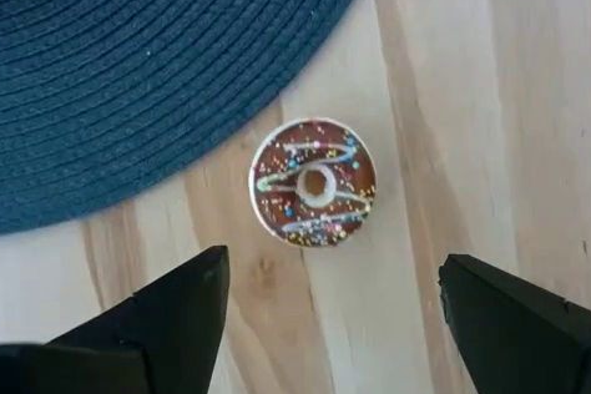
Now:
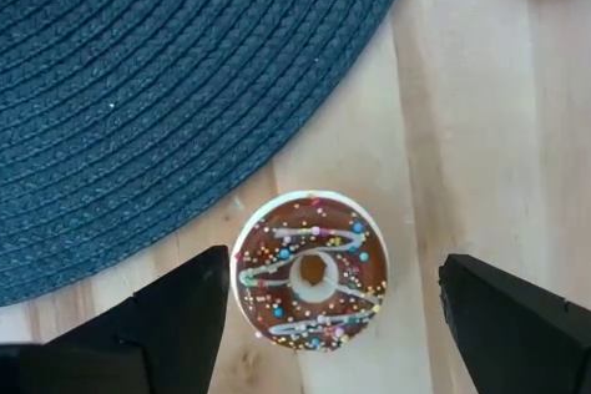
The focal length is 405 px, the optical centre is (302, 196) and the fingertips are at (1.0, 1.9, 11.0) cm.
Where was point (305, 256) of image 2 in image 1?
[309, 170]
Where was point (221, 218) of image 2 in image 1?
[238, 147]
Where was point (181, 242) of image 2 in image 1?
[207, 168]
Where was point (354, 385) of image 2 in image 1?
[352, 283]
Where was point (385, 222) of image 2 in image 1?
[373, 146]
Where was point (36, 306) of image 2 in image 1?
[89, 223]
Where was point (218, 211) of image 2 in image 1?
[236, 141]
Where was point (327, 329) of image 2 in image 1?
[328, 226]
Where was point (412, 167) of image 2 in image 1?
[393, 100]
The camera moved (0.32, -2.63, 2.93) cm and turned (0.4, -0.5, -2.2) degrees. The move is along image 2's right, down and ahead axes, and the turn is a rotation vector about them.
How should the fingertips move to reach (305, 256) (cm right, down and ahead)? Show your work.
In image 1: (309, 170)
Lens distortion: small
Without the rotation = (309, 170) rotated by (-0.4, 0.5, 2.2) degrees = (313, 173)
Parallax in y = 173 − 256 = -83 px
Pixels from centre = 173 − 196 = -23 px
Depth = (focal length × move down − pixels from centre × move ahead) ÷ parallax = (405 × (-2.63) − (-23) × 2.93) ÷ (-83) = (-1065.15 − (-67.39)) ÷ (-83) = -997.76 ÷ (-83) = 12.0 cm
Right of the camera = (x − centre x) × depth ÷ focal length = (305 − 302) × 12.0 ÷ 405 = 0.1 cm
Down from the camera = (y − centre y) × depth ÷ focal length = (256 − 196) × 12.0 ÷ 405 = 1.8 cm
Offset = (right, down, depth) − fingertips = (0.1, 1.8, 12.0) − (1.0, 1.9, 11.0) = (-0.9, -0.1, 1.0) cm
Between the fingers? maybe
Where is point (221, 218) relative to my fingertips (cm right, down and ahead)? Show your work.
In image 1: (238, 147)
Lens distortion: small
Without the rotation = (238, 147) rotated by (-0.4, 0.5, 2.2) degrees = (244, 148)
Parallax in y = 148 − 218 = -70 px
Pixels from centre = 148 − 196 = -48 px
Depth = (focal length × move down − pixels from centre × move ahead) ÷ parallax = (405 × (-2.63) − (-48) × 2.93) ÷ (-70) = (-1065.15 − (-140.64)) ÷ (-70) = -924.51 ÷ (-70) = 13.2 cm
Right of the camera = (x − centre x) × depth ÷ focal length = (221 − 302) × 13.2 ÷ 405 = -2.6 cm
Down from the camera = (y − centre y) × depth ÷ focal length = (218 − 196) × 13.2 ÷ 405 = 0.7 cm
Offset = (right, down, depth) − fingertips = (-2.6, 0.7, 13.2) − (1.0, 1.9, 11.0) = (-3.6, -1.2, 2.2) cm
Between the fingers? no
